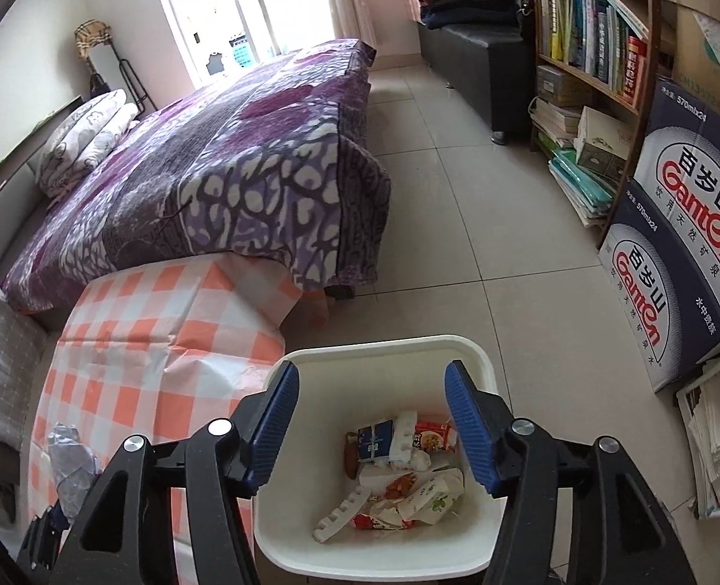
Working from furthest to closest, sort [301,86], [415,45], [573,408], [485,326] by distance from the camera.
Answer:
[415,45] > [301,86] > [485,326] > [573,408]

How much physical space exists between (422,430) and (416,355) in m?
0.205

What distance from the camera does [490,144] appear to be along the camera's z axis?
3.069ft

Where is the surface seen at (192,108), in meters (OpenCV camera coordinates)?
(-0.670, -0.720, 0.930)

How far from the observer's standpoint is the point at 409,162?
95.6cm

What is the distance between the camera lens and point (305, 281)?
18.13 inches

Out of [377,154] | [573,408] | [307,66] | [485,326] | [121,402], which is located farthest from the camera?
[377,154]

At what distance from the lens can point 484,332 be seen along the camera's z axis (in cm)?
55.4

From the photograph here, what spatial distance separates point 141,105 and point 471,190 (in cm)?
278.2

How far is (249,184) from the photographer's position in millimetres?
421

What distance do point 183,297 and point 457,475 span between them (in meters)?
0.473

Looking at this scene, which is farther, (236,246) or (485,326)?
(485,326)

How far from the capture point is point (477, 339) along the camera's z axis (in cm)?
54.9

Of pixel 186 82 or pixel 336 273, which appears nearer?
pixel 336 273

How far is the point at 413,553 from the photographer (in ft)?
0.723

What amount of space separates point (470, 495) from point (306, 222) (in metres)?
0.449

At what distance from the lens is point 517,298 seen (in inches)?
22.77

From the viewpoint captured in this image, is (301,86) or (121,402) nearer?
(121,402)

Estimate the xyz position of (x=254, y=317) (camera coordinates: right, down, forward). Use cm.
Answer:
(-14.1, 3.3, 39.4)

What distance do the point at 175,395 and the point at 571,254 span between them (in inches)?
31.85

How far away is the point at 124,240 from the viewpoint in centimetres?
48.4

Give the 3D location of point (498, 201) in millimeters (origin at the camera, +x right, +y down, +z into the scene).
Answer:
(373, -248, 755)

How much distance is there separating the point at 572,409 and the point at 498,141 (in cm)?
90.2
